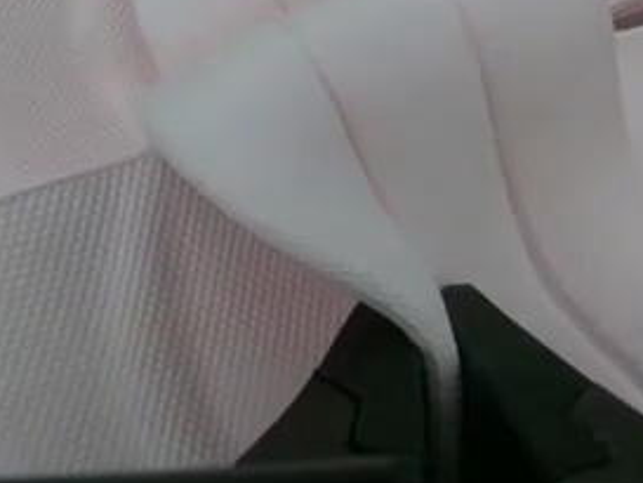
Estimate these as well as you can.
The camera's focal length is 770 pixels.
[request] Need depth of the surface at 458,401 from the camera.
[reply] I'd say 3.3 in.
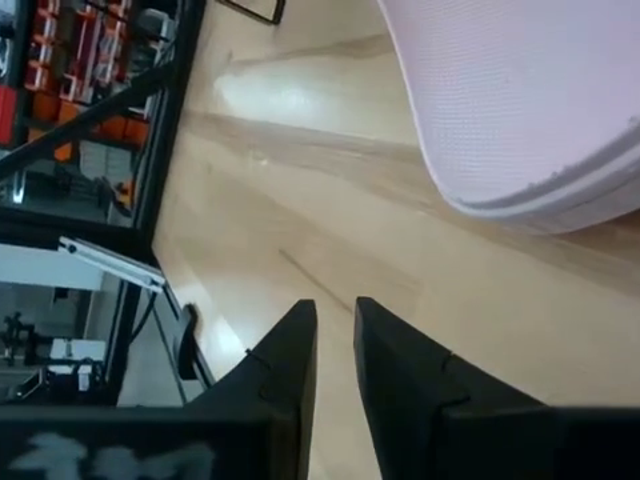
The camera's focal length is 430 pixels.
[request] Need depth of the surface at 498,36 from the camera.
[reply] I'd say 4.2 in.
